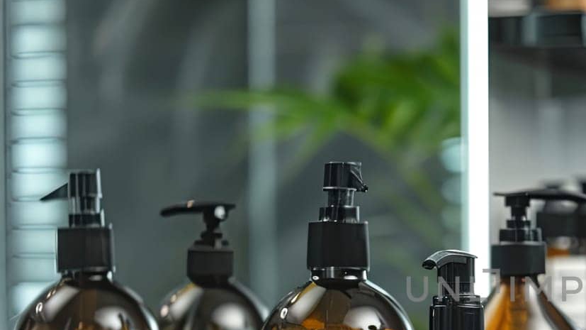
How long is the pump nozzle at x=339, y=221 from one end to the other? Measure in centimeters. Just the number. 5.9
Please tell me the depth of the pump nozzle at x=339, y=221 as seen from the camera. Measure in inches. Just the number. 46.0
